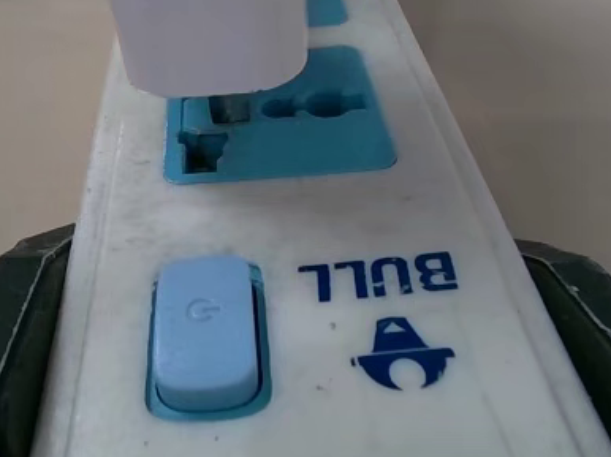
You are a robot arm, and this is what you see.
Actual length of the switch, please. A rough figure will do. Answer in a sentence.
The physical length of the switch comes to roughly 18 millimeters.
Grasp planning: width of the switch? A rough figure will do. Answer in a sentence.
To fit around the switch, the fingers should spread 11 millimeters.
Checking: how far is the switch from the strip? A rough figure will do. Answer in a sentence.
The direct distance between the switch and the strip works out to 33 millimeters.
